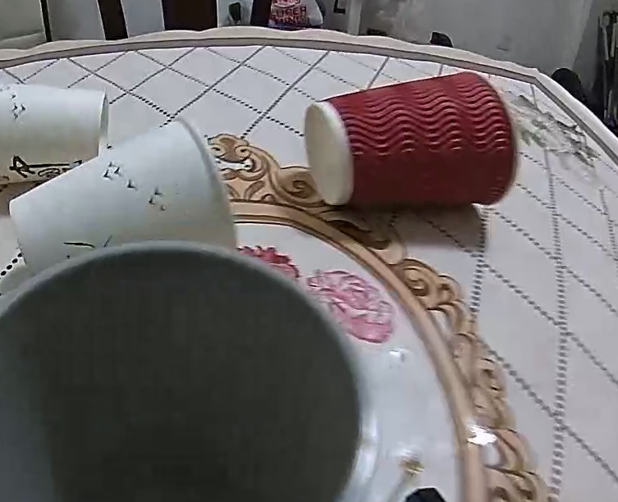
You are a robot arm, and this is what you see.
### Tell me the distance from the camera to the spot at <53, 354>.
0.104 meters

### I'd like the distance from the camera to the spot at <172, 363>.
0.122 meters

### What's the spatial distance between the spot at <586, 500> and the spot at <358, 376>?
0.172 meters

